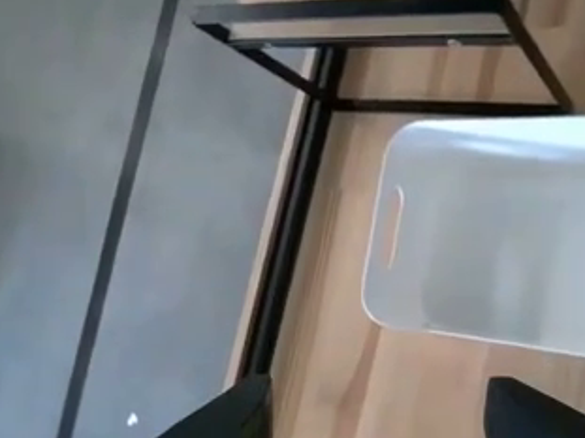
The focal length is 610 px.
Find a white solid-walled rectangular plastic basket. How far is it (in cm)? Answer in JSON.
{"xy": [538, 241], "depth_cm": 43.2}
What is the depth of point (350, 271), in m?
0.51
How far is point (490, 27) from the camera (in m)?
0.31
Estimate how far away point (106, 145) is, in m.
2.12
